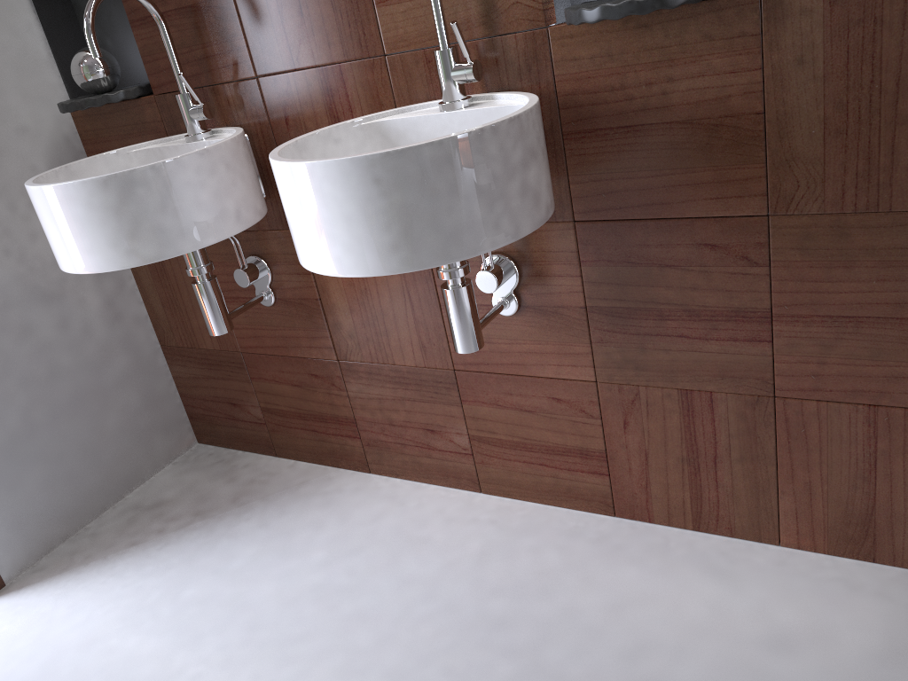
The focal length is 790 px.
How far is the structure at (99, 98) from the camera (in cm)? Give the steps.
Edges: (58, 108), (151, 88)
Real size ≈ 21.8 cm
Size in the image = √((151 - 58)² + (108 - 88)²) = 95 px
Depth = focal length · real size / size in the image = 790 · 21.8 / 95 = 181.3 cm
